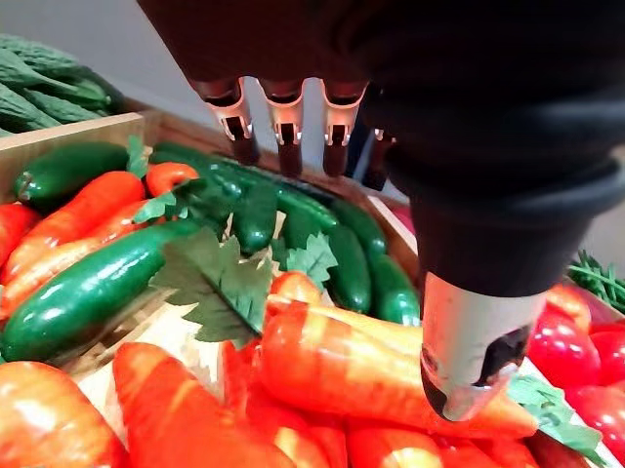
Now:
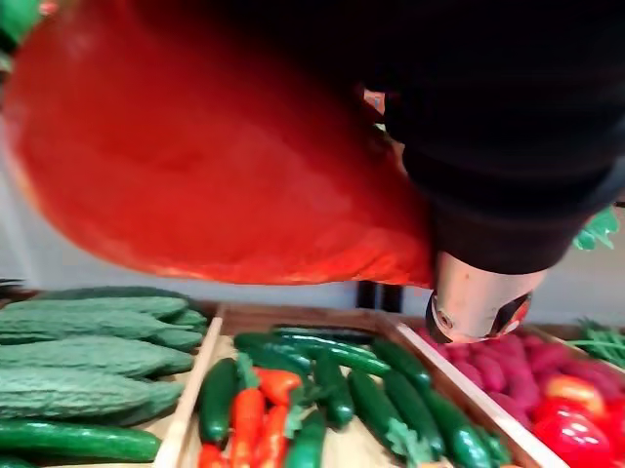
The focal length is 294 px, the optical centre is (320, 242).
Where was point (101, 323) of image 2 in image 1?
out of view
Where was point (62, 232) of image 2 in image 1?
out of view
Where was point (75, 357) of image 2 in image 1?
out of view
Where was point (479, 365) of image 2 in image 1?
hidden
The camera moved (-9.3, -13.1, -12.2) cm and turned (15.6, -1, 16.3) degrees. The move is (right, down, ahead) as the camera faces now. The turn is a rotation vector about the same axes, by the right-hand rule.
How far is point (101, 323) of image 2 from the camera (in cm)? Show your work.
Match in image 1: out of view, so can't triangulate
Depth: about 44.5 cm
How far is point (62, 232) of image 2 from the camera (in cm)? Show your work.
Match in image 1: out of view, so can't triangulate
Depth: about 9.0 cm
